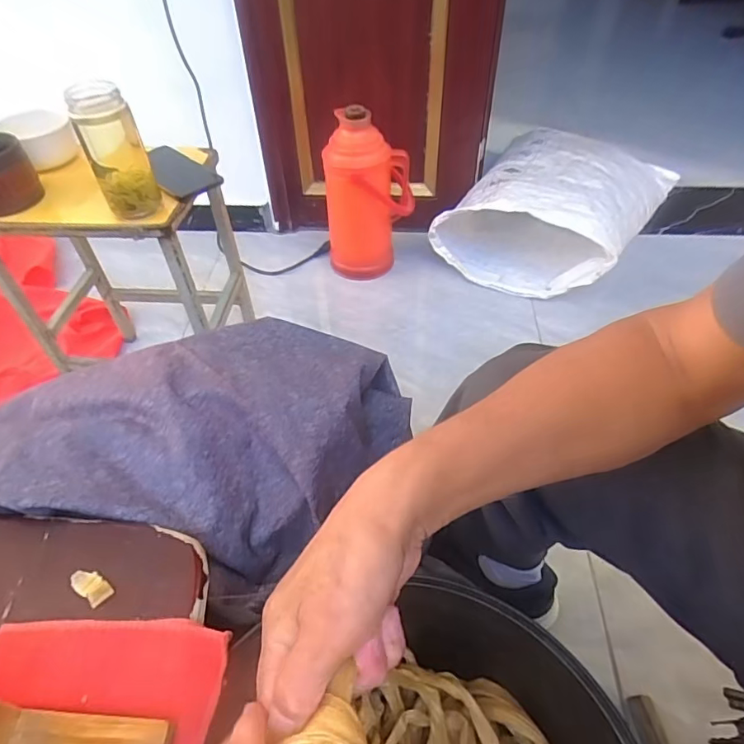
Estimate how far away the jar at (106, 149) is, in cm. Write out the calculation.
Opposite edges: (87, 80), (140, 219)
True size ≈ 18.4 cm
Apparent size = √((140 − 87)² + (219 − 80)²) = 149 px
Focal length ≈ 520 px
Distance = focal length × true size / apparent size = 520 × 18.4 / 149 = 64.2 cm
